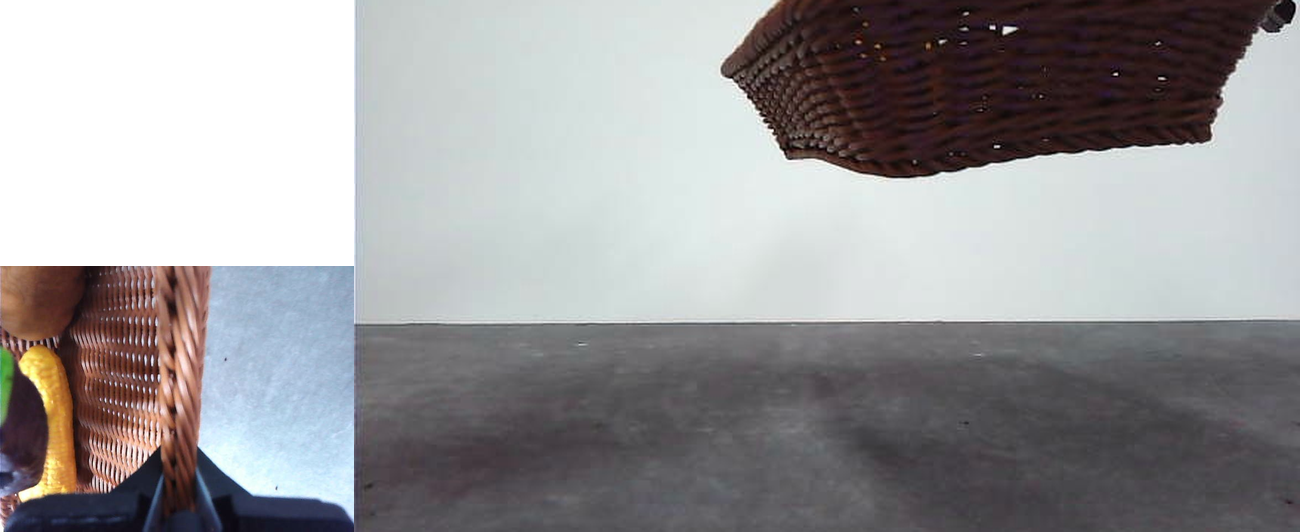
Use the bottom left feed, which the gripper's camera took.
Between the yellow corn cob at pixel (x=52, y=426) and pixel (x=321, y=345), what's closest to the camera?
the yellow corn cob at pixel (x=52, y=426)
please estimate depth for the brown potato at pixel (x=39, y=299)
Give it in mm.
about 165 mm
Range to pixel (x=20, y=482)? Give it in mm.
about 155 mm
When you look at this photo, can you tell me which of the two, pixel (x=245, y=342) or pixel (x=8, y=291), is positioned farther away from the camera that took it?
pixel (x=245, y=342)
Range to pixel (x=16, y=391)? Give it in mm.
about 141 mm
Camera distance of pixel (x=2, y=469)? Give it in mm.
about 141 mm
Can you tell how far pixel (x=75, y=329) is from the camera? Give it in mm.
about 192 mm
